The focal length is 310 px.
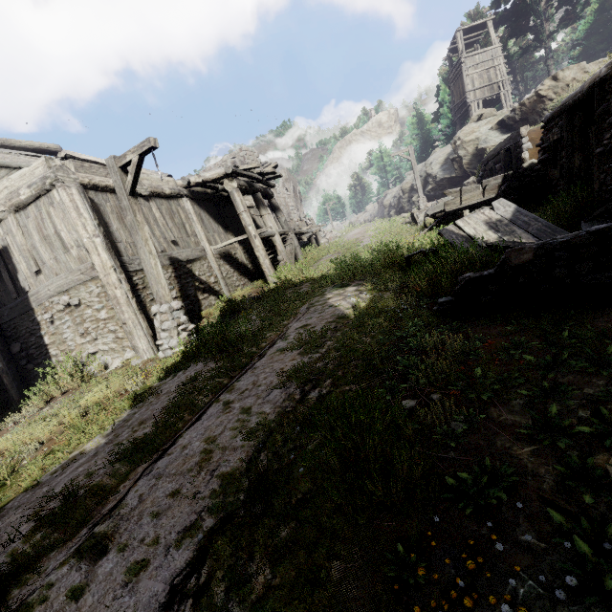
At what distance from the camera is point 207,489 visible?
2566 mm

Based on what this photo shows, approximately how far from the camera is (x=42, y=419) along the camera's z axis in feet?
19.5

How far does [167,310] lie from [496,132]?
77.6 ft

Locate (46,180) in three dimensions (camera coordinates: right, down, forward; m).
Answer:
(-6.56, -3.18, 7.73)

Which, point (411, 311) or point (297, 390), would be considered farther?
point (411, 311)

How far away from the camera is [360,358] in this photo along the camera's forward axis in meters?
3.96

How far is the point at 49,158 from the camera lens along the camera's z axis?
7910 millimetres

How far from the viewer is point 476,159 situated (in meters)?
21.5

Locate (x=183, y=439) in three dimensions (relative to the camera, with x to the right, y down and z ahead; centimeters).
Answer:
(-142, 154, 353)

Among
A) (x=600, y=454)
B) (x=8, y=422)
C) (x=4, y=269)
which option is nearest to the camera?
(x=600, y=454)

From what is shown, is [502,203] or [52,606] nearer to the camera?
[52,606]

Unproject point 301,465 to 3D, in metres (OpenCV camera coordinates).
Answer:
(-0.04, 1.33, 2.55)

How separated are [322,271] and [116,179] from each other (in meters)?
6.44

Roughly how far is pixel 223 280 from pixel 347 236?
11.9 metres

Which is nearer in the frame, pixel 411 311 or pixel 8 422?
pixel 411 311

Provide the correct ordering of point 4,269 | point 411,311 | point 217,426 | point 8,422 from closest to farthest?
point 217,426 → point 411,311 → point 8,422 → point 4,269

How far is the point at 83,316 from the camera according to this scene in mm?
8398

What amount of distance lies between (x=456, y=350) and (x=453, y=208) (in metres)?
9.54

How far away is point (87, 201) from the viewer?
7.94 meters

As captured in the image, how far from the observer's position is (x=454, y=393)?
2.90 metres

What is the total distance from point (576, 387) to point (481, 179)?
18.4 metres

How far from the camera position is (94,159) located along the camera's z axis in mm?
12516

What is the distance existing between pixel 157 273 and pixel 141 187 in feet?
14.9
